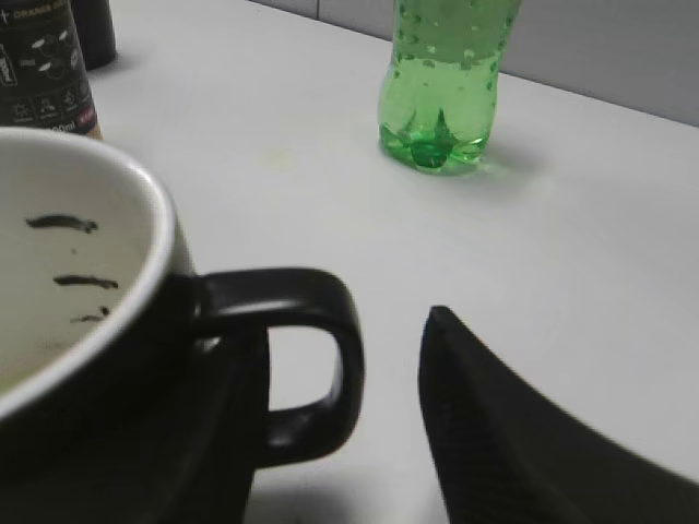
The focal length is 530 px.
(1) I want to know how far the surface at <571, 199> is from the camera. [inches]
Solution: About 10.1 inches.
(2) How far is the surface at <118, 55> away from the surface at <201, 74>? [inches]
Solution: About 2.6 inches.
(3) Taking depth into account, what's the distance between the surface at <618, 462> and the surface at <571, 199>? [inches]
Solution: About 8.2 inches.
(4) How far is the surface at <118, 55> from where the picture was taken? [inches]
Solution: About 14.5 inches.
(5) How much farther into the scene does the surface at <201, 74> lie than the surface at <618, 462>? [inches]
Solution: About 11.2 inches.
